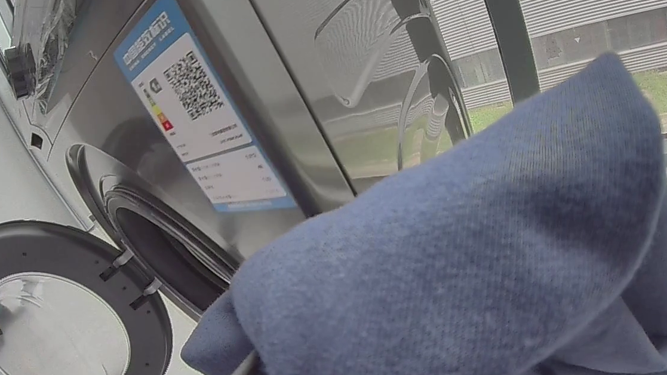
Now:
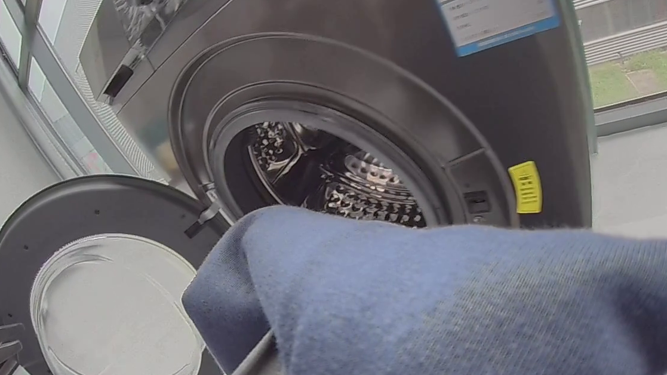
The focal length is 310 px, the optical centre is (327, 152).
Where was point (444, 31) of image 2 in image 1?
[199, 187]
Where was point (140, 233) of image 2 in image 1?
[60, 274]
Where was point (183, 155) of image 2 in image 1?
[96, 208]
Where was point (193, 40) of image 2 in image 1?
[63, 133]
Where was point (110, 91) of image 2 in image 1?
[35, 144]
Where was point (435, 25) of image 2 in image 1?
[190, 180]
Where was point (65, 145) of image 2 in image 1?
hidden
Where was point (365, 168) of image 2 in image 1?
hidden
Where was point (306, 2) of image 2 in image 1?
[107, 133]
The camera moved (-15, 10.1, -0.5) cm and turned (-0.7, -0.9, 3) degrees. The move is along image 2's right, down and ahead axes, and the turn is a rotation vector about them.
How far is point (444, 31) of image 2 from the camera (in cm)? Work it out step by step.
Match in image 1: (199, 187)
Lens distortion: too large to triangulate
Estimated depth ≈ 18.7 cm
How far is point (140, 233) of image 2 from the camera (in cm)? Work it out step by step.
Match in image 1: (60, 274)
Lens distortion: too large to triangulate
Estimated depth ≈ 41.5 cm
